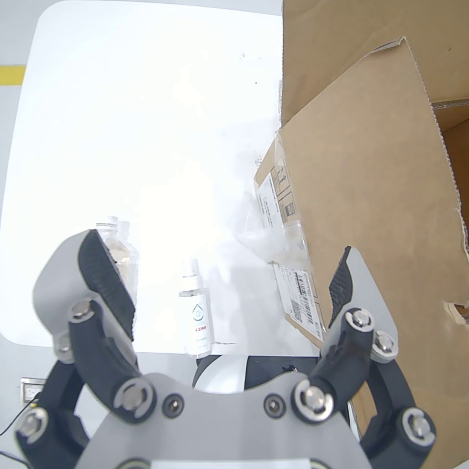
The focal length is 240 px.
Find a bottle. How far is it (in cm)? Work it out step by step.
Pixel: (194, 307)
Edges: (186, 260), (201, 357)
Size in pixels = sqrt((201 - 186)**2 + (357 - 260)**2) = 98 px
Physical size ~ 13.9 cm
Distance = focal length * physical size / size in pixels = 240 * 13.9 / 98 = 34.0 cm
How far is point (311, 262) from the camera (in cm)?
23.3
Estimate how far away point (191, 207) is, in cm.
38.4
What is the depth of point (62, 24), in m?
0.387
